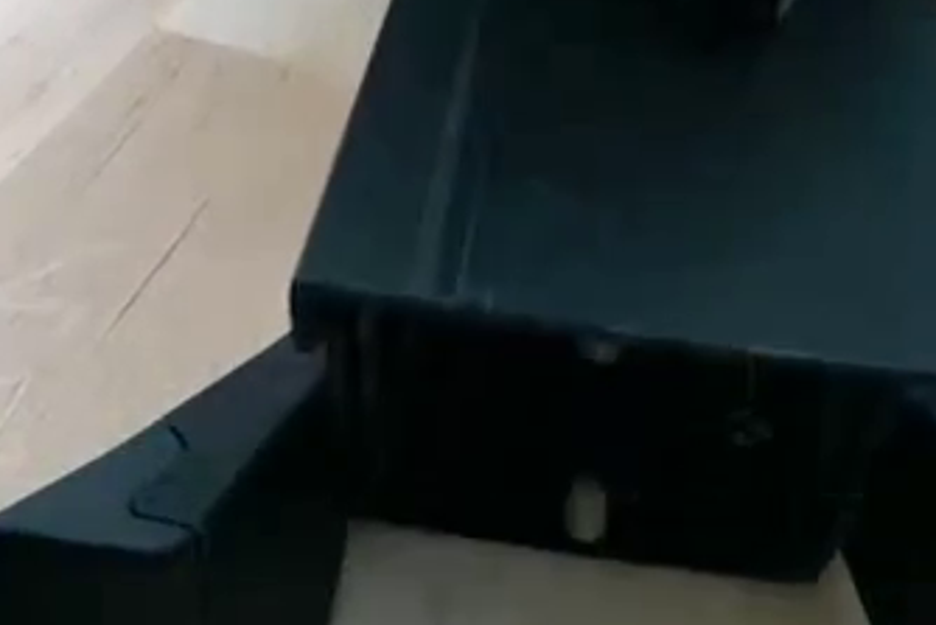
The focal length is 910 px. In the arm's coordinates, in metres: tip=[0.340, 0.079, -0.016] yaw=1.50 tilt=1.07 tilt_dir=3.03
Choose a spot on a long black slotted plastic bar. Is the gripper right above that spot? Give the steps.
Long black slotted plastic bar: pixel (671, 248)
Where the gripper would land: (596, 359)
Gap right in the picture ≈ 0.002 m
Gap up in the picture ≈ -0.009 m (measured in the arm's xy plane; from this camera angle, the point appears above the landing spot)
Picture right, in the arm's axes = (cos(yaw), sin(yaw)) = (cos(1.50), sin(1.50)) = (0.071, 0.997)
Picture up, in the arm's axes = (-sin(yaw), cos(yaw)) = (-0.997, 0.071)
Move = gap right × picture right + gap up × picture up = 0.002 × (0.071, 0.997) + (-0.009) × (-0.997, 0.071) = (0.009, 0.001) m
Target = tip + move = (0.340, 0.079) + (0.009, 0.001) = (0.349, 0.080) m
Length of the move = √(0.009² + 0.001²) = 0.009 m
Lined up (within 0.02 m)? 0.009 < 0.02, so yes
